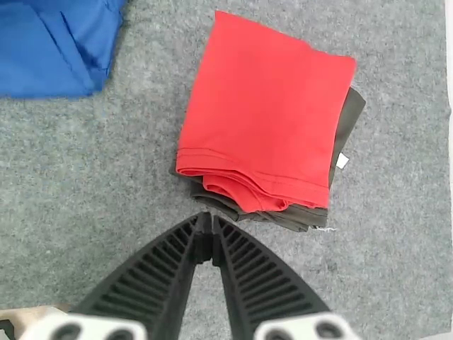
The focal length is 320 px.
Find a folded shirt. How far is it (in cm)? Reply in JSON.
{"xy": [265, 134], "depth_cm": 28.4}
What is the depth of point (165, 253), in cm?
10.3
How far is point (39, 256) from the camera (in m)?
0.255
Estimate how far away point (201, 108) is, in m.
0.276
